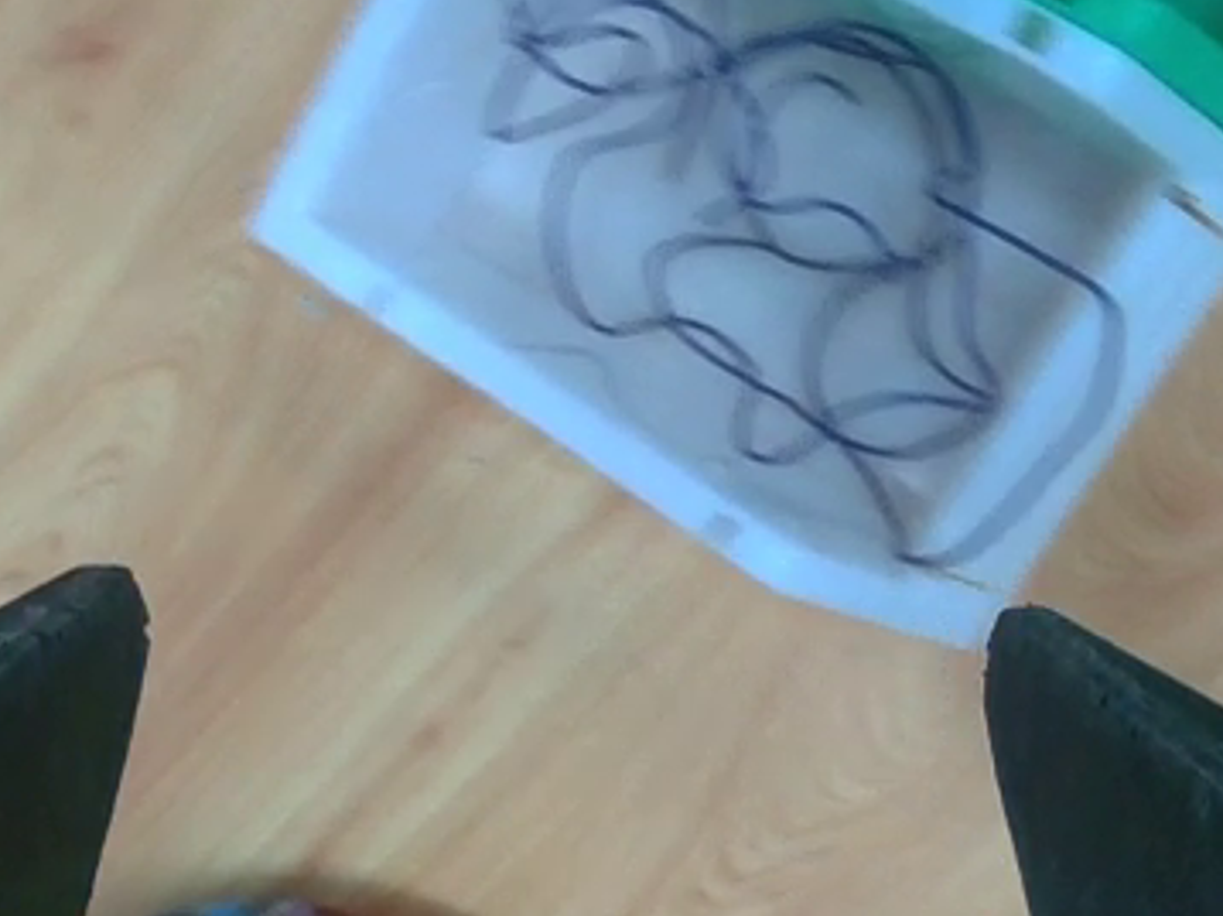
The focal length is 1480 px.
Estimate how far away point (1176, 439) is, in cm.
34.1
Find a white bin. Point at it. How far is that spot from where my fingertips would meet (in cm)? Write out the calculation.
Where the fingertips would meet: at (558, 616), depth ≈ 14.9 cm
White bin: at (514, 210), depth ≈ 35.0 cm
Forward = object depth - fingertip depth = 35.0 - 14.9 = 20.1 cm
Right of the fingertips ≈ -1.2 cm
Down from the fingertips ≈ -7.1 cm
Total distance = sqrt(forward^2 + right^2 + down^2) = sqrt(20.1^2 + (-1.2)^2 + (-7.1)^2) = 21.4 cm
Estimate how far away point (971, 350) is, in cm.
34.6
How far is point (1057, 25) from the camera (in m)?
0.268
